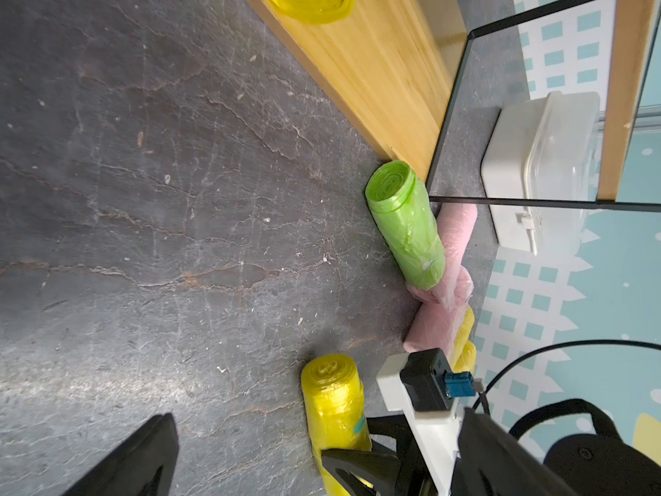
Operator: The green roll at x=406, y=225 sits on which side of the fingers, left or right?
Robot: Right
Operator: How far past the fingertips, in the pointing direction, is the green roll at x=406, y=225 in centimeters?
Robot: ~20.1 cm
